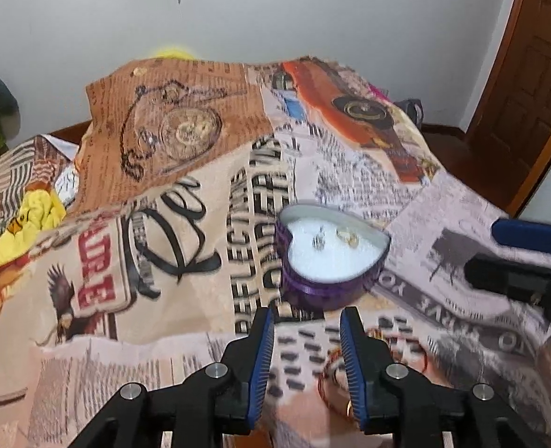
Work out how far pixel column 182, row 202 is from the camera's viewpoint.

roughly 32.2 centimeters

Is pixel column 231, row 244 set back farther from the camera than pixel column 114, row 346?

yes

What distance is pixel column 294, row 13 from the camera at?

roughly 115.1 centimeters

What's the range from the camera to pixel column 532, row 315?

roughly 18.8 centimeters

From this vantage point, how far off is pixel column 192, row 44?

roughly 115.4 centimeters

240 centimeters: is pixel column 251, row 56 farther than that from the camera?

no

How far would I have to move to get from pixel column 532, row 315 to pixel column 192, row 44 in a straight line?

roughly 150.6 centimeters

